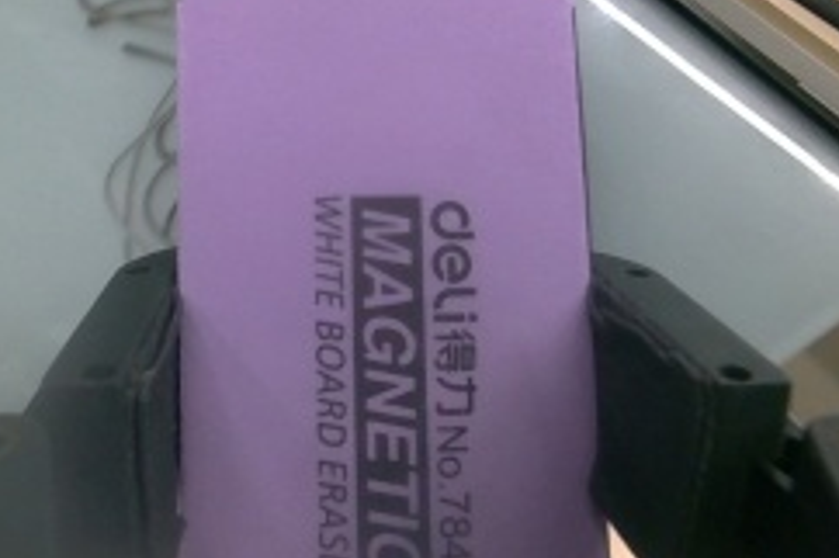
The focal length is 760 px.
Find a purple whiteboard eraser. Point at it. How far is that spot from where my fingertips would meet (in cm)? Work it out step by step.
Where the fingertips would meet: pixel (370, 303), depth ~ 11.2 cm
Purple whiteboard eraser: pixel (396, 545), depth ~ 8.5 cm
Forward = object depth - fingertip depth = 8.5 - 11.2 = -2.7 cm
Right of the fingertips ~ 0.1 cm
Down from the fingertips ~ 2.6 cm
Straight-line distance = sqrt(forward**2 + right**2 + down**2) = sqrt((-2.7)**2 + 0.1**2 + 2.6**2) = 3.7 cm
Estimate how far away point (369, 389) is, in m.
0.087
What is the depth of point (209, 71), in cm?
9.1
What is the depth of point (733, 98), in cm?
11.3
